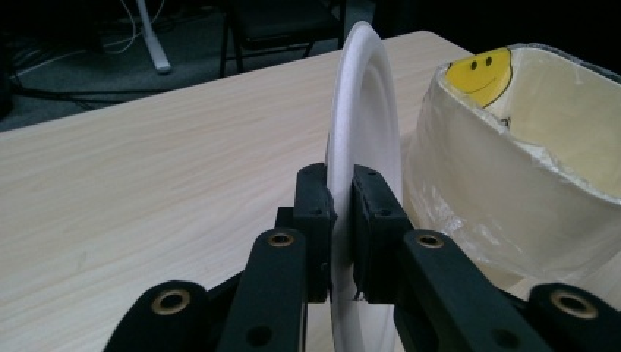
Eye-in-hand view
Compute the depth difference, the point at (176, 38) minus the point at (198, 263). [centimeters]
Answer:
around 155.8 centimeters
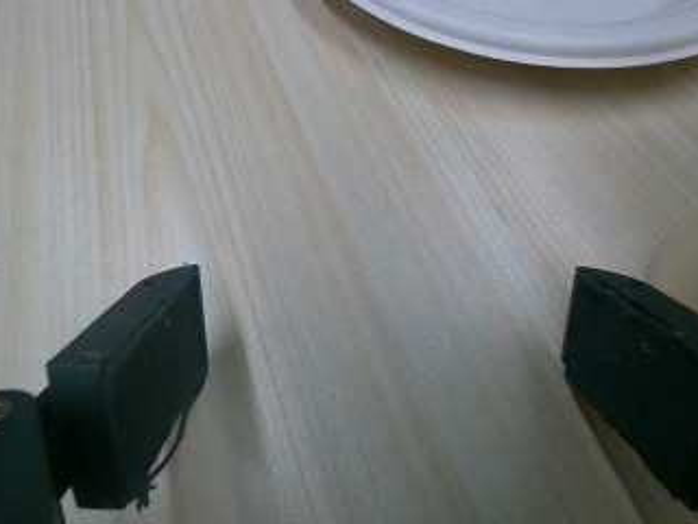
Compute the depth difference, the point at (454, 51) minus the point at (282, 298). [centimeters]
Answer:
around 4.4 centimeters
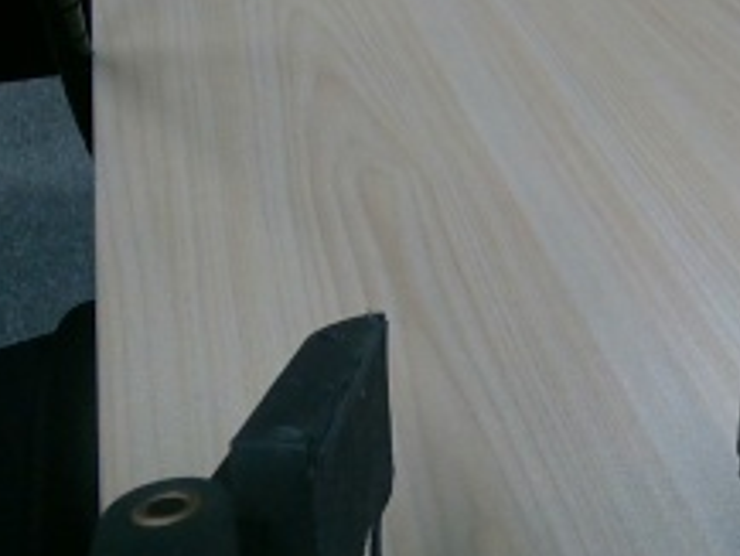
Compute the depth difference, the point at (1, 318) minus the point at (547, 260). [centimeters]
Answer:
around 123.3 centimeters
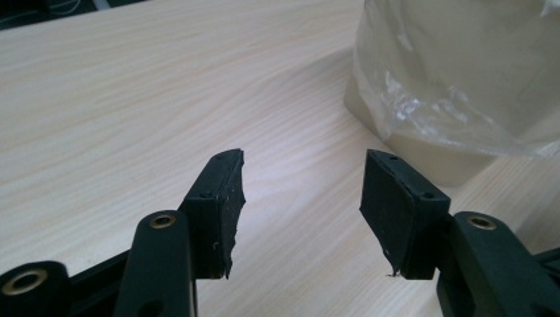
Compute the depth difference, the point at (114, 68) minus the point at (366, 229). [centimeters]
Answer:
around 8.6 centimeters
